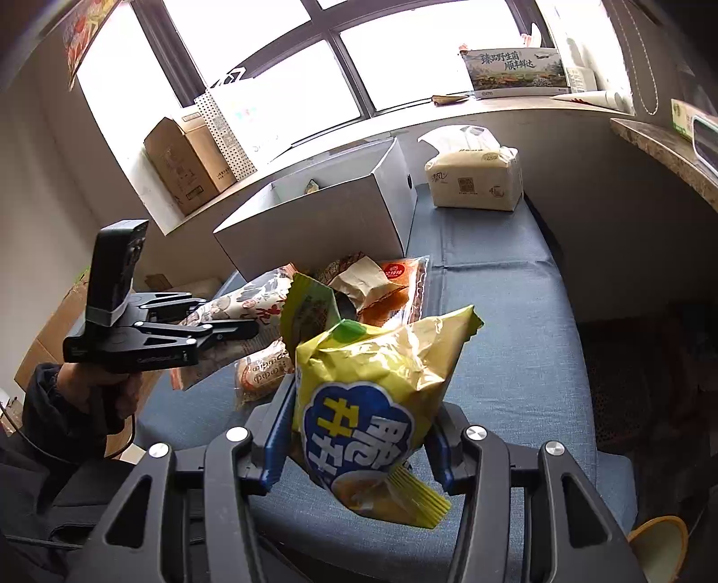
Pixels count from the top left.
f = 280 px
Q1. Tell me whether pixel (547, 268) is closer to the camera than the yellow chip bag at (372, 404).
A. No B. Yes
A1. A

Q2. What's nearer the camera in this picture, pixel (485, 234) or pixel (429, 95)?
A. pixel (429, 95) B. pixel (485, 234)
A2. B

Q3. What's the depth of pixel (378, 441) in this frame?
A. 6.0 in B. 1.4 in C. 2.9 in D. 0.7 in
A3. C

